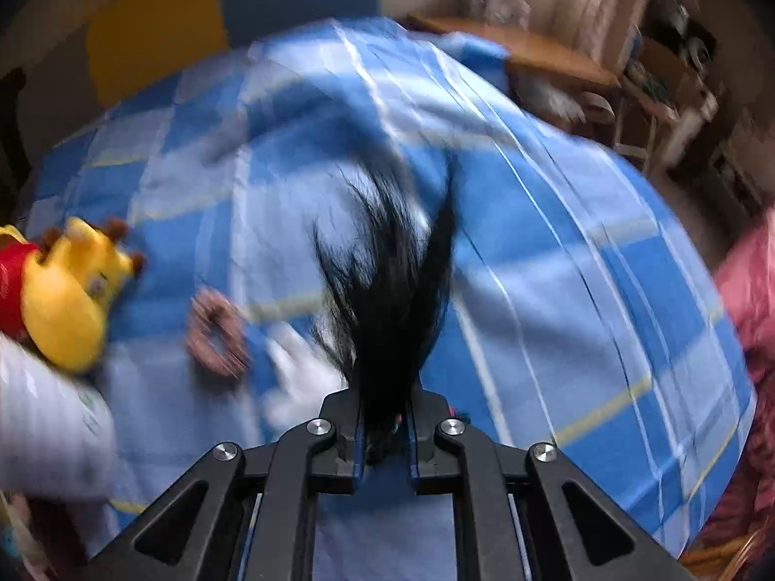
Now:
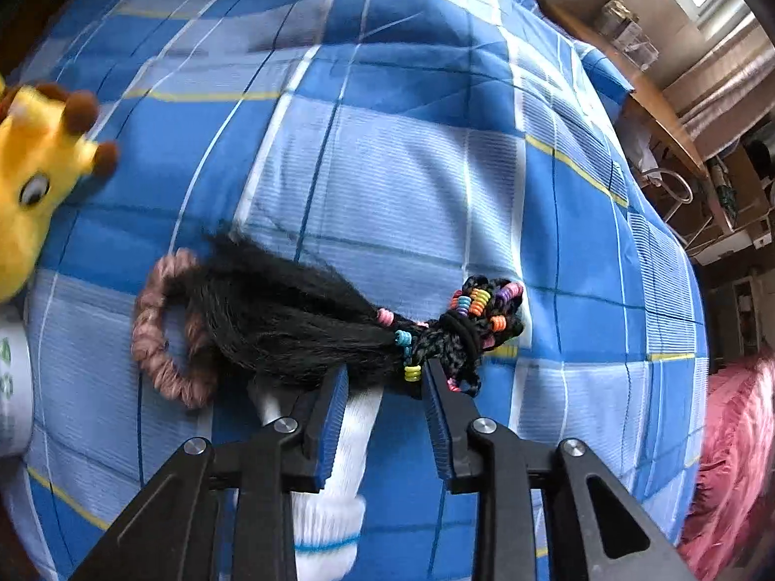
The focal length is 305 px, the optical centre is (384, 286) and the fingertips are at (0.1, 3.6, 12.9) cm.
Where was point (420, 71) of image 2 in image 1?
[314, 132]
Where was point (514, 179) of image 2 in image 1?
[402, 173]
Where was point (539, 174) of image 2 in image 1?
[419, 160]
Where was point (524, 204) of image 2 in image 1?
[416, 186]
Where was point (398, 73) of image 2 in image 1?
[301, 140]
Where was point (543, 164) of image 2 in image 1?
[420, 152]
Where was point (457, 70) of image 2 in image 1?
[335, 119]
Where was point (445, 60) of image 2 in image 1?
[326, 117]
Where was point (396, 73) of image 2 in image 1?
[299, 141]
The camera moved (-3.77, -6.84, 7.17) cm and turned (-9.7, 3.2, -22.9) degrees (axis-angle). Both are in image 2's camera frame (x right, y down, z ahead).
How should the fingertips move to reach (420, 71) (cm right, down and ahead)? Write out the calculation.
Same point in image 1: (314, 132)
Lens distortion: too large to triangulate
Depth by eye ≈ 19.3 cm
Right of the camera ≈ 2.9 cm
Down from the camera ≈ -16.8 cm
Offset = (right, down, depth) − fingertips = (2.9, -16.8, 19.3) − (0.1, 3.6, 12.9) = (2.8, -20.4, 6.4) cm
Between the fingers? no
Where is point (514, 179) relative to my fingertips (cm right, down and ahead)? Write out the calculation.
Same point in image 1: (402, 173)
Lens distortion: too large to triangulate
Depth by eye ≈ 18.9 cm
Right of the camera ≈ 9.1 cm
Down from the camera ≈ -7.4 cm
Offset = (right, down, depth) − fingertips = (9.1, -7.4, 18.9) − (0.1, 3.6, 12.9) = (9.0, -11.0, 6.0) cm
Between the fingers? no
